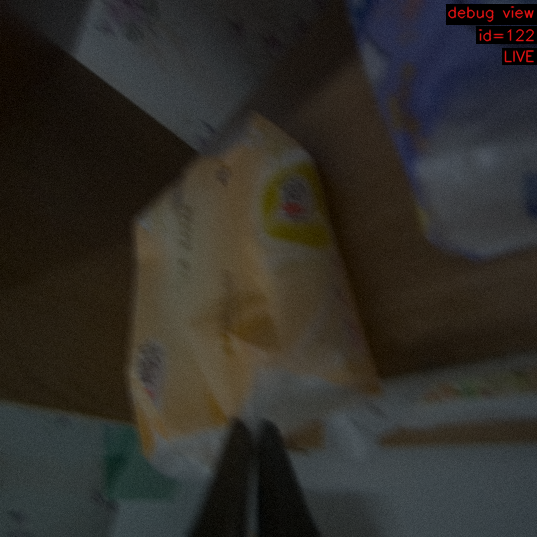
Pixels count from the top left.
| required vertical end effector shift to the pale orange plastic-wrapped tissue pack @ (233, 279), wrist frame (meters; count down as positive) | -0.04 |
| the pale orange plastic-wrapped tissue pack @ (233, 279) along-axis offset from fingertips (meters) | 0.03 |
